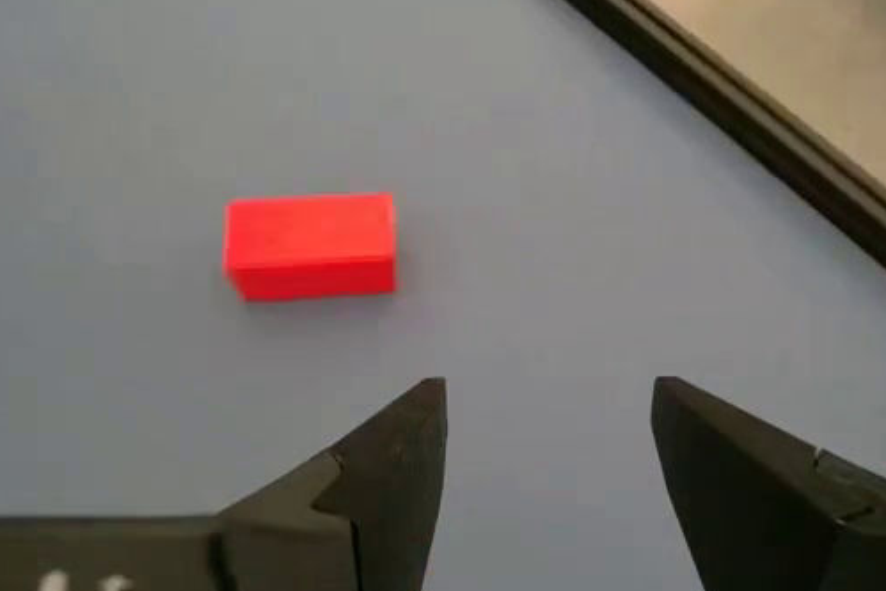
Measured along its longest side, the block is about 6.0 cm.
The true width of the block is 3.9 cm.
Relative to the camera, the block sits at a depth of 21.0 cm.
